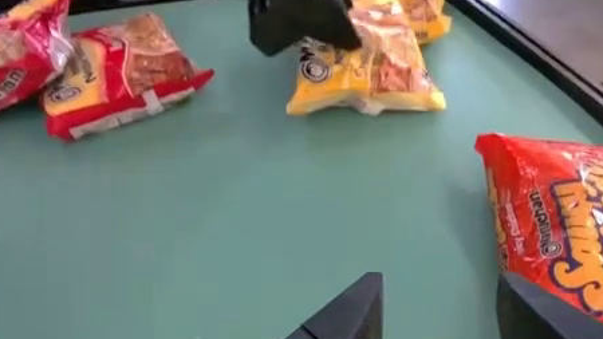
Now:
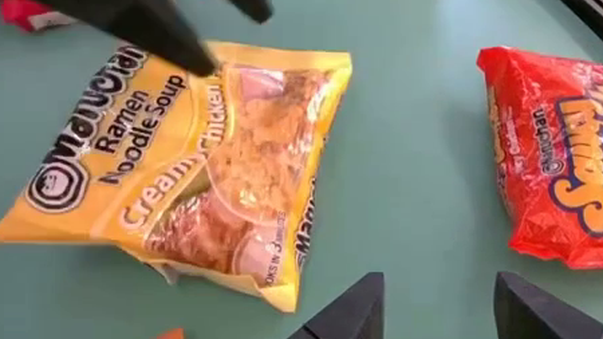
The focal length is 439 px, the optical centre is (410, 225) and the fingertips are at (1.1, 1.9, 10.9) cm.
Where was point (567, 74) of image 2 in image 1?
[559, 157]
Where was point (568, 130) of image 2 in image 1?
[564, 212]
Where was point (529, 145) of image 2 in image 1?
[528, 227]
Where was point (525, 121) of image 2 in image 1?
[523, 204]
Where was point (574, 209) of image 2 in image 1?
[574, 290]
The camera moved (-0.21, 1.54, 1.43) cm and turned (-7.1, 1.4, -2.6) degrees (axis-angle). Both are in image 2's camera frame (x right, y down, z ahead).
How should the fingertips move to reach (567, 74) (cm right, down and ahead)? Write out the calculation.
In image 1: (559, 157)
Lens distortion: small
With the camera's turn undone = (559, 157) rotated by (7.1, -1.4, 2.6) degrees = (555, 108)
Parallax in y = 108 − 74 = 34 px
Pixels from centre = 108 − 225 = -117 px
Depth = (focal length × move down − pixels from centre × move ahead) ÷ parallax = (439 × 1.54 − (-117) × 1.43) ÷ 34 = (676.06 − (-167.31)) ÷ 34 = 843.37 ÷ 34 = 24.8 cm
Right of the camera = (x − centre x) × depth ÷ focal length = (567 − 410) × 24.8 ÷ 439 = 8.9 cm
Down from the camera = (y − centre y) × depth ÷ focal length = (74 − 225) × 24.8 ÷ 439 = -8.5 cm
Offset = (right, down, depth) − fingertips = (8.9, -8.5, 24.8) − (1.1, 1.9, 10.9) = (7.8, -10.4, 13.9) cm
Would the fingertips close on that exact spot? no
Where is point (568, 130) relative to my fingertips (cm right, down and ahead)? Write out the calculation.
In image 1: (564, 212)
Lens distortion: small
With the camera's turn undone = (564, 212) rotated by (7.1, -1.4, 2.6) degrees = (555, 164)
Parallax in y = 164 − 130 = 34 px
Pixels from centre = 164 − 225 = -61 px
Depth = (focal length × move down − pixels from centre × move ahead) ÷ parallax = (439 × 1.54 − (-61) × 1.43) ÷ 34 = (676.06 − (-87.23)) ÷ 34 = 763.29 ÷ 34 = 22.4 cm
Right of the camera = (x − centre x) × depth ÷ focal length = (568 − 410) × 22.4 ÷ 439 = 8.1 cm
Down from the camera = (y − centre y) × depth ÷ focal length = (130 − 225) × 22.4 ÷ 439 = -4.8 cm
Offset = (right, down, depth) − fingertips = (8.1, -4.8, 22.4) − (1.1, 1.9, 10.9) = (7.0, -6.7, 11.5) cm
Would the fingertips close on that exact spot? no
